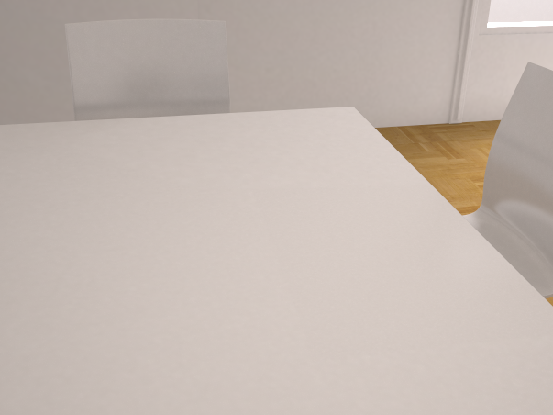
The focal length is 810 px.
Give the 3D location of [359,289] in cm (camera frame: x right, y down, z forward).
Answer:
(16, 16, 154)

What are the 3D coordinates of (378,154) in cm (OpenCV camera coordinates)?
(27, -14, 216)

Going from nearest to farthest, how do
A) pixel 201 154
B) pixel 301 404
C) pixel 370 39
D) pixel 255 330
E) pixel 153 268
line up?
pixel 301 404 → pixel 255 330 → pixel 153 268 → pixel 201 154 → pixel 370 39

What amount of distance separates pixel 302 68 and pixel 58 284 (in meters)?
2.82

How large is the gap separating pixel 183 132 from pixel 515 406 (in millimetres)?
1304

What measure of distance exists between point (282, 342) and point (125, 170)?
805 mm

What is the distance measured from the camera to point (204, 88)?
2581 millimetres

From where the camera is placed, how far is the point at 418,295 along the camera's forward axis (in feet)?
5.01

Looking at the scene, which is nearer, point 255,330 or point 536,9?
point 255,330

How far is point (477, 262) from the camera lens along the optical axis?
5.40ft

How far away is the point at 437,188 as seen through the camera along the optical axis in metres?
3.73

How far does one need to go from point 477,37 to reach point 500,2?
8.9 inches

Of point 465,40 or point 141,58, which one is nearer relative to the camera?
point 141,58

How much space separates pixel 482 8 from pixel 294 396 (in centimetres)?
348

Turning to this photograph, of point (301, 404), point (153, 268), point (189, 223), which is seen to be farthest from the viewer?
point (189, 223)

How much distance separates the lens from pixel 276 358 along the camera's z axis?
1341 millimetres

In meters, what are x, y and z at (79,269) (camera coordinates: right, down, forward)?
(-0.38, 0.12, 1.59)

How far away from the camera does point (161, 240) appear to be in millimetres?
1703

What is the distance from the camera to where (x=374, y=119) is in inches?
174

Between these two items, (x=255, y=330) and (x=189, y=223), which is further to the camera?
(x=189, y=223)

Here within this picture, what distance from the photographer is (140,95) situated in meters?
2.55

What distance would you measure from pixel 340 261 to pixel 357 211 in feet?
0.78

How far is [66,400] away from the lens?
4.07 feet
